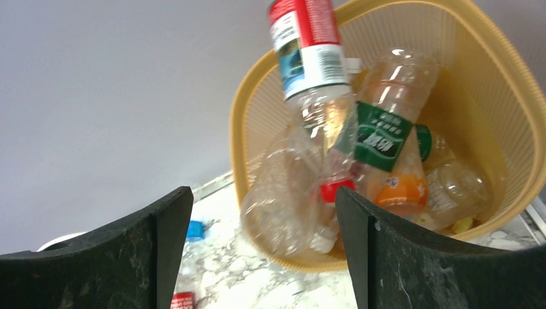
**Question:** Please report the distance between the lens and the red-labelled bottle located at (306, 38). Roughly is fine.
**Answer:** 24 centimeters

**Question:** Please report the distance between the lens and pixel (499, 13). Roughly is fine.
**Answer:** 28 centimeters

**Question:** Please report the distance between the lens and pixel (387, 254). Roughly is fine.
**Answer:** 8 centimeters

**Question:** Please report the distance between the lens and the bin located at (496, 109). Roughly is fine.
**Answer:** 25 centimeters

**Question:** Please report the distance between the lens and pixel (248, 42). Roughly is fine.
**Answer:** 40 centimeters

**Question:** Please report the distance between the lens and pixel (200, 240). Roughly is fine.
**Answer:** 67 centimeters

